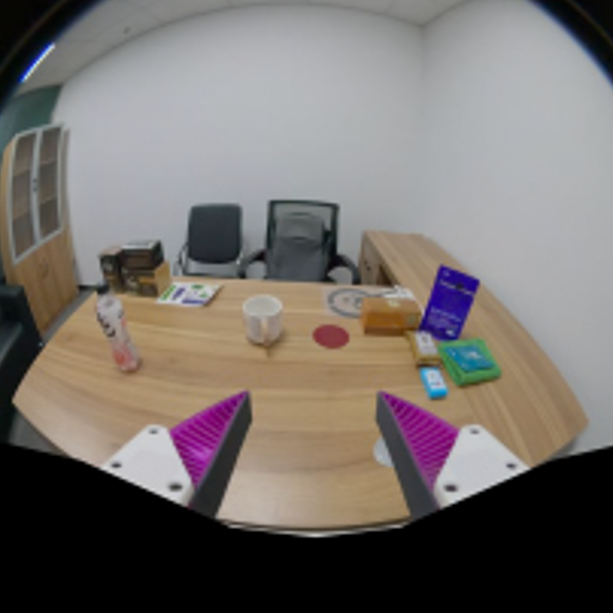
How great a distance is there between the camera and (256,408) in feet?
1.517

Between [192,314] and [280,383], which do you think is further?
[192,314]

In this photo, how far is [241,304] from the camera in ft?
2.506

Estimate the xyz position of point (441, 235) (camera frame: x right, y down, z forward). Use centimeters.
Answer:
(82.4, -43.2, 143.3)

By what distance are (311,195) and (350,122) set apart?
0.611 meters

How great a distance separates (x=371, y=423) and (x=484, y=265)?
3.350 ft

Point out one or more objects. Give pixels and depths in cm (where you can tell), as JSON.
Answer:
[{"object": "table", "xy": [280, 383], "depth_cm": 52.1}, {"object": "cup", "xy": [265, 317]}, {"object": "bottle", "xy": [116, 335], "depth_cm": 43.3}]

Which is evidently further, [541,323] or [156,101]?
[156,101]

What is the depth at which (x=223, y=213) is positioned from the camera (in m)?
1.566

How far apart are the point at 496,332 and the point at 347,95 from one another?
5.602ft

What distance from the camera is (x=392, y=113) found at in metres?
1.432

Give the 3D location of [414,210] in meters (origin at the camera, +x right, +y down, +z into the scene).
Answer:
(0.808, -0.716, 1.790)

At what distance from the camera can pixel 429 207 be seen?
155.7 cm

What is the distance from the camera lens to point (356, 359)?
594 mm

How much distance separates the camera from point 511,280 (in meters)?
0.854

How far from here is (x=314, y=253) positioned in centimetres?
141.9

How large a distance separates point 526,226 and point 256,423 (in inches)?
44.14

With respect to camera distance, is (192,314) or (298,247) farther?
(298,247)
